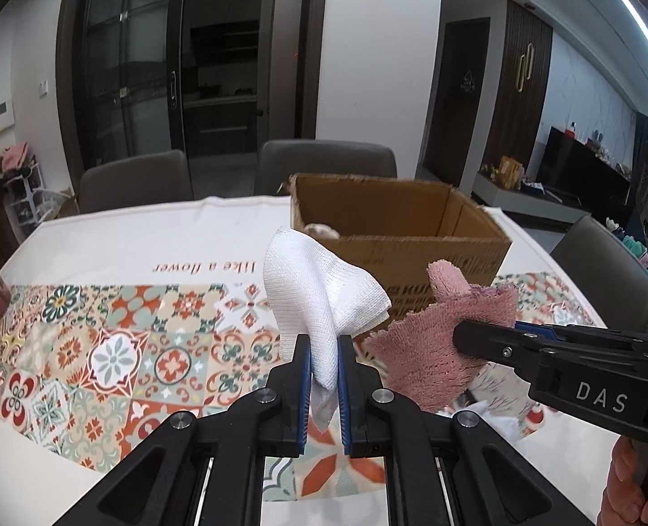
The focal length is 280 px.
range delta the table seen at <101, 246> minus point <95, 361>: 19.3 cm
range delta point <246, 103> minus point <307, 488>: 258.8 cm
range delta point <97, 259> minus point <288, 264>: 28.2 cm
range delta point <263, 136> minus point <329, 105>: 29.8 cm
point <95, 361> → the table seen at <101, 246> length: 30.3 cm
